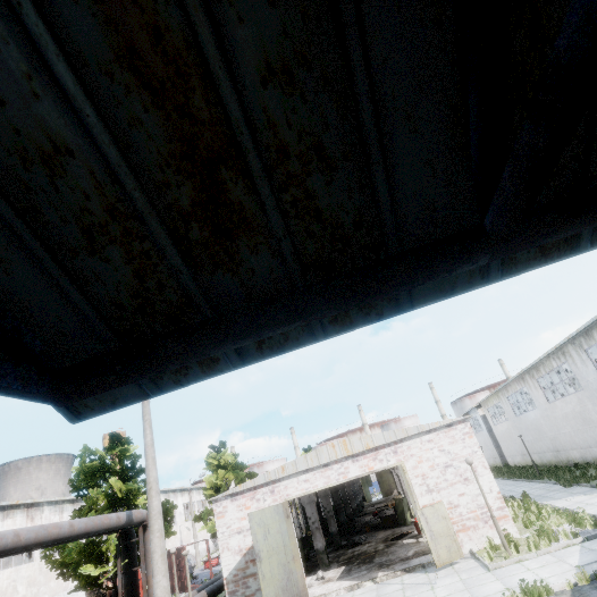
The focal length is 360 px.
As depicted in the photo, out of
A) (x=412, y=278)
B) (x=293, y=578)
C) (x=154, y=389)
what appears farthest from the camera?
(x=293, y=578)

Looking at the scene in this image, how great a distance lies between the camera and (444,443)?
51.4 feet

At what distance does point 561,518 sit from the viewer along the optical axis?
1366cm

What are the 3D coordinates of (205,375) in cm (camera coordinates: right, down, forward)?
(-33, 28, 132)

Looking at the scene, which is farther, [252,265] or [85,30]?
[252,265]

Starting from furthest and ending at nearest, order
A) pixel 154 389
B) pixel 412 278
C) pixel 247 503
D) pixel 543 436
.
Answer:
1. pixel 543 436
2. pixel 247 503
3. pixel 154 389
4. pixel 412 278

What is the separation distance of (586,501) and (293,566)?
1395 centimetres

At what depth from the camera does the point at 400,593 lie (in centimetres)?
1188

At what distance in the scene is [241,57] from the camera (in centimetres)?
88

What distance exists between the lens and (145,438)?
1191cm

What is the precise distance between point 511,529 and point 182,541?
160ft

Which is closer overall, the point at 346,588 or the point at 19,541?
the point at 19,541

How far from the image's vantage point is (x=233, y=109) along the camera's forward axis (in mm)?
924

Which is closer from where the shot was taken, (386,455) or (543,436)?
(386,455)

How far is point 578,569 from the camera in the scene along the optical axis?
9110mm

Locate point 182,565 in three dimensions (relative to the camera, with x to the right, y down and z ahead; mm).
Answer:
(-9013, 20992, 27708)

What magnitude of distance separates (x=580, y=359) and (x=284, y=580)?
21551 millimetres

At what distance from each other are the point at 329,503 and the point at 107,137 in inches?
1156

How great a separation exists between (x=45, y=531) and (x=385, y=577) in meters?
12.4

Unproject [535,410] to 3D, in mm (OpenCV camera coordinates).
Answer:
(20804, 9841, 29779)

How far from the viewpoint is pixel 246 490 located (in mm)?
16759

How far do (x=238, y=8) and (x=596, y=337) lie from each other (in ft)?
85.2

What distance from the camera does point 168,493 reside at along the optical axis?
163 feet
